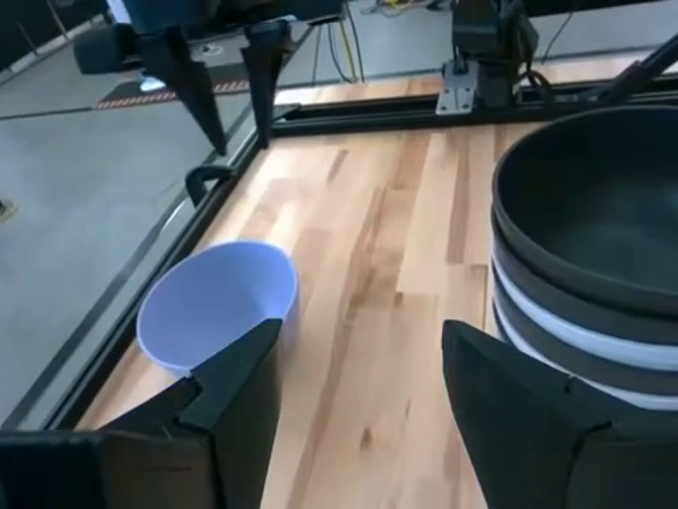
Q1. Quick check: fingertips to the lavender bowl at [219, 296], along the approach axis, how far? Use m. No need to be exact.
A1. 0.33

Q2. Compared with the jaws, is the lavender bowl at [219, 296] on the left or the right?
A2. left

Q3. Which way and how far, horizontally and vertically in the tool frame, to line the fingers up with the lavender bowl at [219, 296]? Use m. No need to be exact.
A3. 0.12 left; 0.14 down

